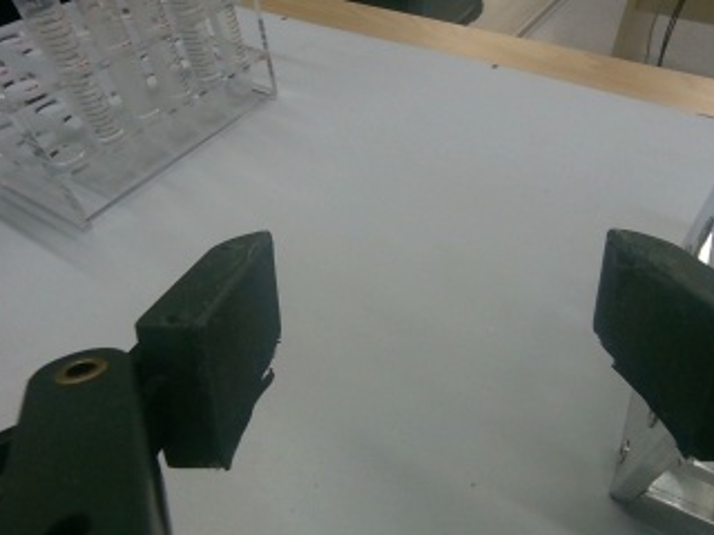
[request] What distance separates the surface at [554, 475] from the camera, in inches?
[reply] 6.3 in.
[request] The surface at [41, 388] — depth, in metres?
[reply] 0.070 m.
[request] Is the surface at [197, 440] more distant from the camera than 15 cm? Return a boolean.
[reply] False
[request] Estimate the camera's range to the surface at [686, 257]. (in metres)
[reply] 0.084 m.
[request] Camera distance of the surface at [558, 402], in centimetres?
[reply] 17.6 cm.
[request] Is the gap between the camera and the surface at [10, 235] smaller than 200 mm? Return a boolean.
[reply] False
